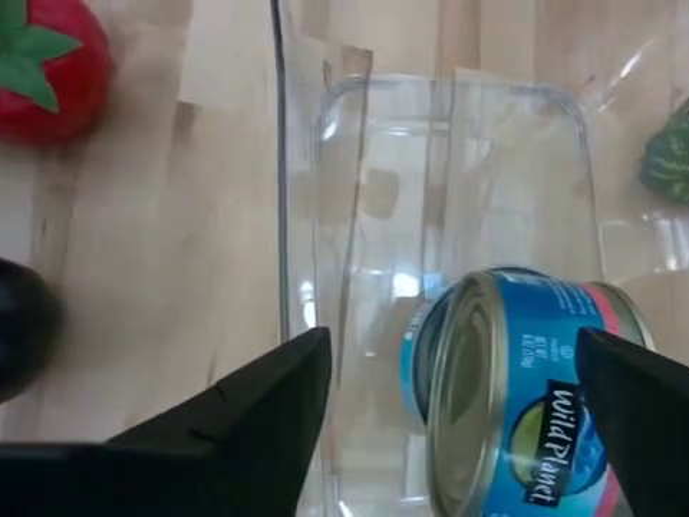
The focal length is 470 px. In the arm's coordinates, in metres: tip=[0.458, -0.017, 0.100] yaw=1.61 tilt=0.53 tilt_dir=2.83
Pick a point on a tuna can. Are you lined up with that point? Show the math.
Tuna can: pixel (518, 395)
Where the gripper would land: (390, 338)
Gap right in the picture: about 0.017 m
Gap up in the picture: about -0.013 m
Picture right, in the arm's axes = (cos(yaw), sin(yaw)) = (cos(1.61), sin(1.61)) = (-0.039, 0.999)
Picture up, in the arm's axes = (-sin(yaw), cos(yaw)) = (-0.999, -0.039)
Move = gap right * picture right + gap up * picture up = 0.017 * (-0.039, 0.999) + (-0.013) * (-0.999, -0.039) = (0.012, 0.017) m
Goal = tip + move = (0.458, -0.017) + (0.012, 0.017) = (0.470, 0.000) m
Distance to move = sqrt(0.012^2 + 0.017^2) = 0.021 m
Lined up (within 0.02 m)? 0.021 >= 0.02, so no
